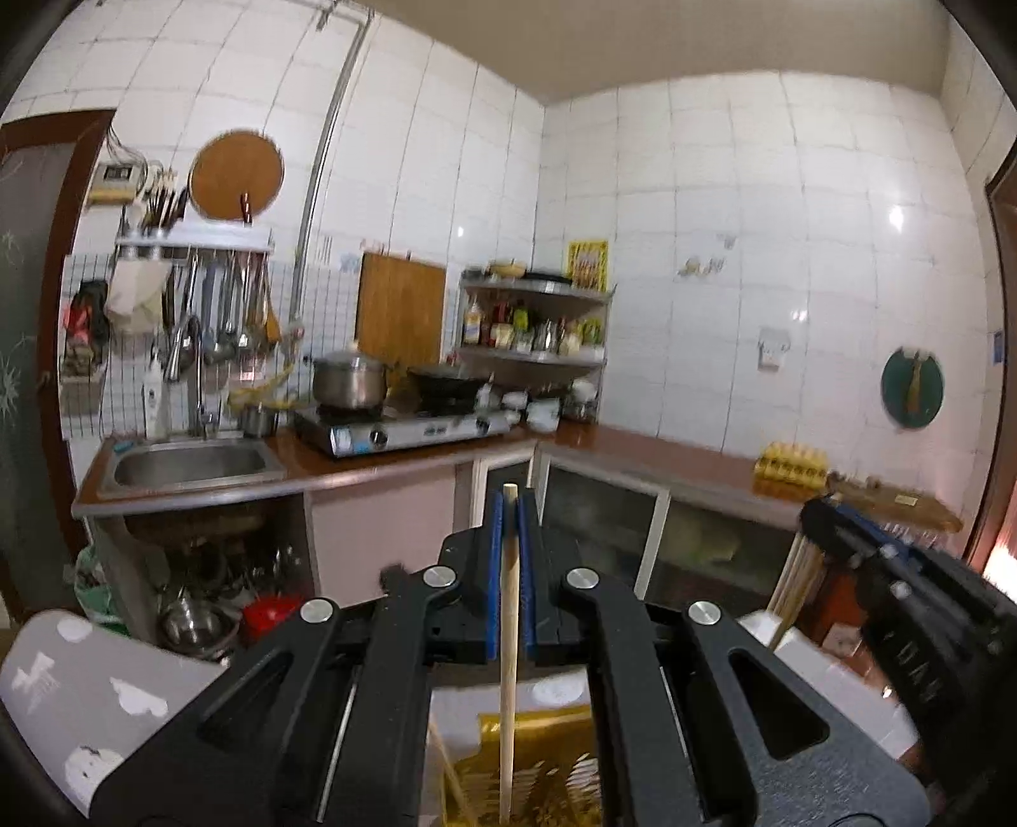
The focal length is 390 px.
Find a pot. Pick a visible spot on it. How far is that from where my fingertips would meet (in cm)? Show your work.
Where the fingertips would meet: pixel (507, 508), depth ≈ 13.1 cm
Pot: pixel (348, 377), depth ≈ 109.6 cm
Forward = object depth − fingertip depth = 109.6 − 13.1 = 96.5 cm
Right of the fingertips ≈ -47.4 cm
Down from the fingertips ≈ -11.8 cm
Total distance = √(forward² + right² + down²) = √(96.5² + (-47.4)² + (-11.8)²) = 108.2 cm
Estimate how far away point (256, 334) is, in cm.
110.7
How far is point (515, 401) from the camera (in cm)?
196.3
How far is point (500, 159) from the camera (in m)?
1.873
